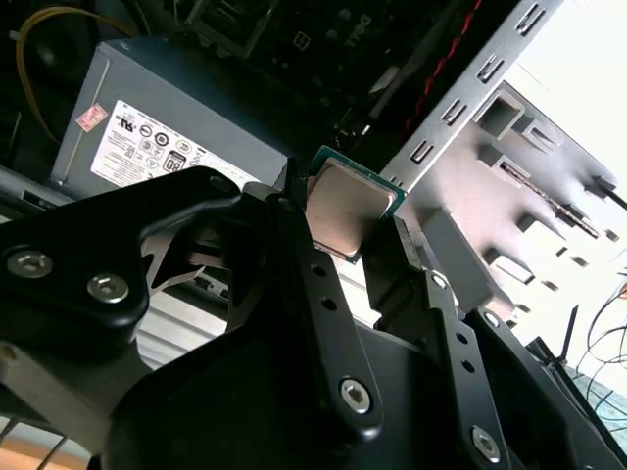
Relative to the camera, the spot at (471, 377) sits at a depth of 0.084 m.
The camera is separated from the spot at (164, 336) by 0.374 m.
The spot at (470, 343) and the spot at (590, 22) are 0.336 m apart.
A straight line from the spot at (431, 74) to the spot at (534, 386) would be 0.133 m long.
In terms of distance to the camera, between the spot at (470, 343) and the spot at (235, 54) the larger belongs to the spot at (235, 54).
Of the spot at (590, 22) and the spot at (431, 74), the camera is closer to the spot at (431, 74).
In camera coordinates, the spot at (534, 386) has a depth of 0.096 m.
